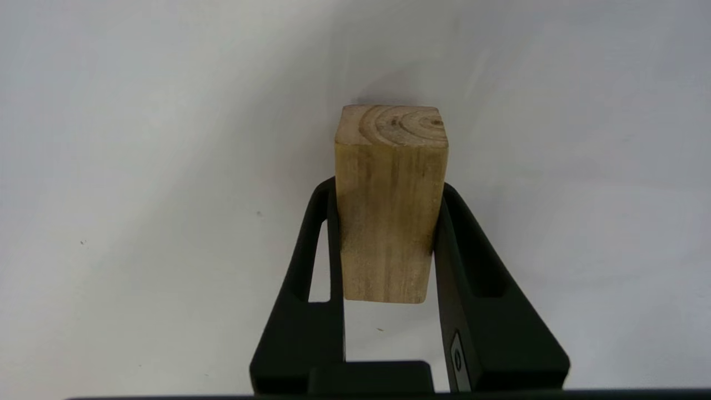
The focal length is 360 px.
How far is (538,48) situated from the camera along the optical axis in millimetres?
106

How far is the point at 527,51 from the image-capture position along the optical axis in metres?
0.106

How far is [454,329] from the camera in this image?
0.266ft

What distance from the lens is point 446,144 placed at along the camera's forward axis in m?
0.090

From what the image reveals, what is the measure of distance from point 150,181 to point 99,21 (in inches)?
2.34

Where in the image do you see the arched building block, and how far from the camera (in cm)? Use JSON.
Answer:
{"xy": [388, 210], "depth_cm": 10.1}

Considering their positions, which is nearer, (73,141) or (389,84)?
(389,84)

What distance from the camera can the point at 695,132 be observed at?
11.5 cm

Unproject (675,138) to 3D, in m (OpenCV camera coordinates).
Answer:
(0.104, -0.022, 0.117)

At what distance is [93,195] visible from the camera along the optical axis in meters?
0.153

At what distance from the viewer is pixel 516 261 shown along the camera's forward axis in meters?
0.153

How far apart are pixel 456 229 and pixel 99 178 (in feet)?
0.476

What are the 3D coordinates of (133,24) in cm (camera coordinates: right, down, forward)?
(-7.2, -5.7, 11.2)

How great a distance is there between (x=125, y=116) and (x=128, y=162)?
0.067 ft

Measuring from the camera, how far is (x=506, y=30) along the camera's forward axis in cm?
10.4

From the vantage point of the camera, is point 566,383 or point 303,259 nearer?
point 303,259

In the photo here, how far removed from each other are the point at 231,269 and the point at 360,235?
92mm

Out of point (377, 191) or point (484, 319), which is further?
point (377, 191)
